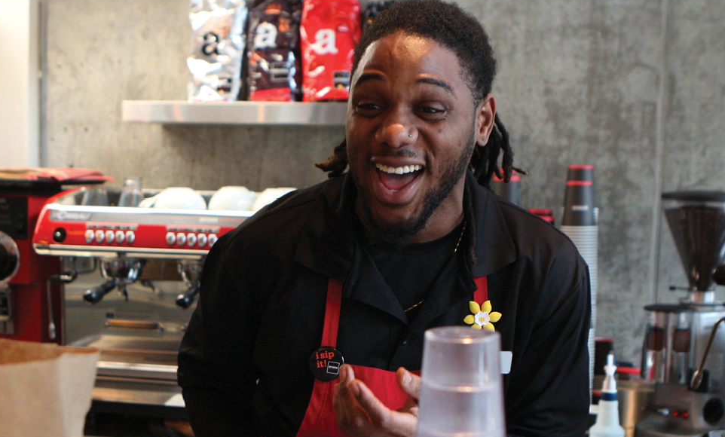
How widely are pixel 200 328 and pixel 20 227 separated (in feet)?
4.02

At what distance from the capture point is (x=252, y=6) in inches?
102

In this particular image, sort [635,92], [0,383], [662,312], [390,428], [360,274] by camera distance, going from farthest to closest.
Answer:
[635,92] → [662,312] → [360,274] → [390,428] → [0,383]

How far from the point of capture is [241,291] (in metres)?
1.27

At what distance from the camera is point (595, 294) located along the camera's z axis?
2.32 metres

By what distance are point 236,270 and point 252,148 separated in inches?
61.7

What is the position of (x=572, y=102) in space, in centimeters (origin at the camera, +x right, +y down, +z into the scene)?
(84, -46, 257)

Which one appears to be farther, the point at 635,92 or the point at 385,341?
the point at 635,92

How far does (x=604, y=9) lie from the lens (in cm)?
254

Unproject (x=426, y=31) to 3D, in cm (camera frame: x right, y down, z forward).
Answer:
(12, -34, 116)

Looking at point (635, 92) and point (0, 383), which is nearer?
point (0, 383)

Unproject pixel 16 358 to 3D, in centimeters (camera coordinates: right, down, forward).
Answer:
(-28, 11, 51)

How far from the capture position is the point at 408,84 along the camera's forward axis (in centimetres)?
111

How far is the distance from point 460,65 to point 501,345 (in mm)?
524

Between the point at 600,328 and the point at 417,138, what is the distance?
1.80 meters

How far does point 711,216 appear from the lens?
6.94 ft

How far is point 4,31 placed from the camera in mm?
2804

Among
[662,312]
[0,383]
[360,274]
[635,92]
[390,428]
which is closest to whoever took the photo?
[0,383]

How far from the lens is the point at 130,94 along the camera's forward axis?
9.31 feet

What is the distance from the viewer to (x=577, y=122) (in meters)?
2.57

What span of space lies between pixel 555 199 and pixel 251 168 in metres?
1.27

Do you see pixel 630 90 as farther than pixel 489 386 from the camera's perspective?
Yes

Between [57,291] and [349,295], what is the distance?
4.96 ft
